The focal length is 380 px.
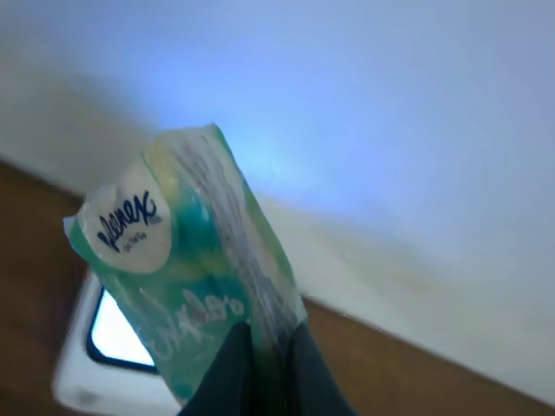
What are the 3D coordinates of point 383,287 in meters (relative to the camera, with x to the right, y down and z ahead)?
(0.087, 0.065, 0.310)

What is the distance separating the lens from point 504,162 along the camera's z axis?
0.605 feet

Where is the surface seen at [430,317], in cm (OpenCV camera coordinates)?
(13.1, 9.4, 32.4)

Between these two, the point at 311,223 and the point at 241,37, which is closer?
the point at 241,37

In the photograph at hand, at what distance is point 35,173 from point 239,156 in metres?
0.201

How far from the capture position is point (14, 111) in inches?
10.55

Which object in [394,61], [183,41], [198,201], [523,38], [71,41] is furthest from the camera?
[71,41]

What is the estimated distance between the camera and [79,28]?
0.195 metres

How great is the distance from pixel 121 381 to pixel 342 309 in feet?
0.682

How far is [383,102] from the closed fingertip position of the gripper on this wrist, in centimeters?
12.9

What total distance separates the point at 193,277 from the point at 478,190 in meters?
0.168

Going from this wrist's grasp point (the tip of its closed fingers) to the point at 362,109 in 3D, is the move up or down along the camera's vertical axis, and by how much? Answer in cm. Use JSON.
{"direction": "up", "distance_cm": 8.3}

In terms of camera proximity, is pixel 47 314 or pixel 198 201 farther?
pixel 47 314

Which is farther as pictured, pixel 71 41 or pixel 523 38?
pixel 71 41

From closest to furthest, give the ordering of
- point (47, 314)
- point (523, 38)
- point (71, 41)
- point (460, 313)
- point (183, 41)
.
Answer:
point (523, 38) → point (183, 41) → point (71, 41) → point (47, 314) → point (460, 313)

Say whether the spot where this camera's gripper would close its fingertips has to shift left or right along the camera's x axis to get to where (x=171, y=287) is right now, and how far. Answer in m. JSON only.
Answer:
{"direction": "left", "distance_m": 0.027}

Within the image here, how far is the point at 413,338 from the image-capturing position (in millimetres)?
364

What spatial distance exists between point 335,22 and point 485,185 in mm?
116

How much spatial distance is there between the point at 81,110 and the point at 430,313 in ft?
1.025

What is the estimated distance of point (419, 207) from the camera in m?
0.226

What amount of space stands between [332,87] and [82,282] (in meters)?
0.238

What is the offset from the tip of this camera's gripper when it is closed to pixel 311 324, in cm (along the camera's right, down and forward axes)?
(3.3, 7.0, 24.4)

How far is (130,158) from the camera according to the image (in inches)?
10.75

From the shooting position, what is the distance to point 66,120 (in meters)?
0.259

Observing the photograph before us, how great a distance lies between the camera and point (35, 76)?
23.4 centimetres

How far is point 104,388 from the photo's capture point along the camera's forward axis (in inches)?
8.39

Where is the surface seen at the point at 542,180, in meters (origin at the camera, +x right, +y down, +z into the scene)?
(0.131, -0.013, 0.186)
